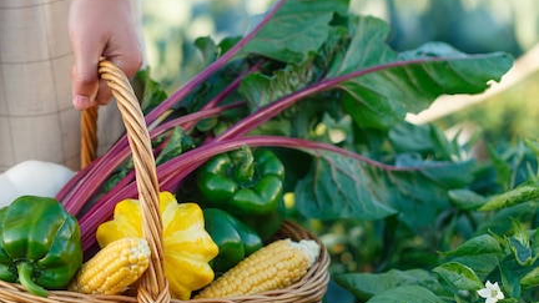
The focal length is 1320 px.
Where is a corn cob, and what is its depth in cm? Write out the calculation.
Location: (265, 269)
Edge pixels: (195, 297), (318, 247)
Size in the image = √((318 − 195)² + (297 − 247)²) = 133 px
Real size ≈ 11.6 cm
Distance from the camera = focal length × real size / size in the image = 1320 × 11.6 / 133 = 115.1 cm
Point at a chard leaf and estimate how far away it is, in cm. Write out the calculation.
Location: (404, 75)
Edge pixels: (328, 77), (510, 66)
Size in the image = √((510 − 328)² + (77 − 66)²) = 182 px
Real size ≈ 18.6 cm
Distance from the camera = focal length × real size / size in the image = 1320 × 18.6 / 182 = 134.9 cm
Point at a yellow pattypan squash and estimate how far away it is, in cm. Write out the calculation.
Location: (175, 241)
Edge pixels: (116, 205), (212, 271)
Size in the image = √((212 − 116)² + (271 − 205)²) = 116 px
Real size ≈ 10.1 cm
Distance from the camera = focal length × real size / size in the image = 1320 × 10.1 / 116 = 114.9 cm
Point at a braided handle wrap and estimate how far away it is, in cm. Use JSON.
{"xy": [147, 202], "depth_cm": 106.2}
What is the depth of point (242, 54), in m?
1.361
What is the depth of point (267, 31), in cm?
137.1
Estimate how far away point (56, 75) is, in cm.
129.4
